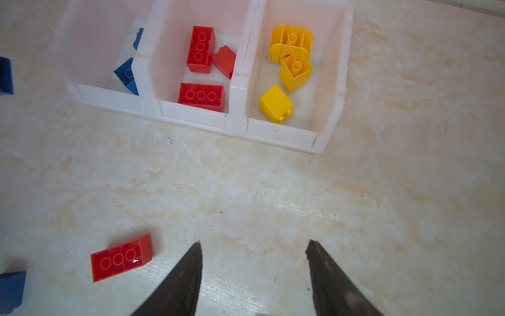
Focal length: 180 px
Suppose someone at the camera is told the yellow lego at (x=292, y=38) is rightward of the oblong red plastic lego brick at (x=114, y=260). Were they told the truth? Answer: yes
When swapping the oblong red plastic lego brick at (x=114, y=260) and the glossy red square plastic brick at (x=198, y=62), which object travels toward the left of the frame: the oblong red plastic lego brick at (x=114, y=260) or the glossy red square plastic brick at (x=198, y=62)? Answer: the glossy red square plastic brick
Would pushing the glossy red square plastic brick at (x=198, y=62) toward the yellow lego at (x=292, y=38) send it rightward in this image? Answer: yes
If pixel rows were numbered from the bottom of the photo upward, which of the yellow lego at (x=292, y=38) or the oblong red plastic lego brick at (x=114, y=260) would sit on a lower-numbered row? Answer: the oblong red plastic lego brick
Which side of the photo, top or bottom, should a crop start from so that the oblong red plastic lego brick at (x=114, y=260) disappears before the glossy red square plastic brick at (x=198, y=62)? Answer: bottom
